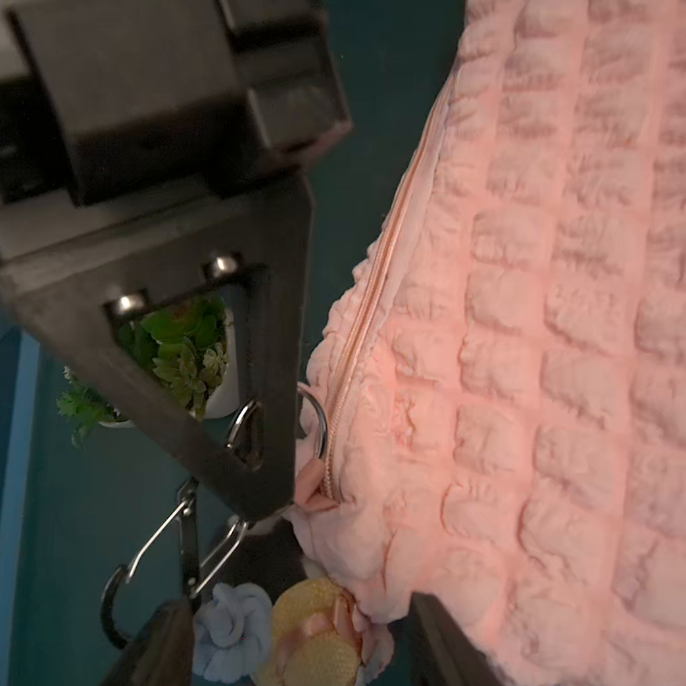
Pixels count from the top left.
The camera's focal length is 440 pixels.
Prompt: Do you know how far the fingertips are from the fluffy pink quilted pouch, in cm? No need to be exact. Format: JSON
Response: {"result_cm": 13}

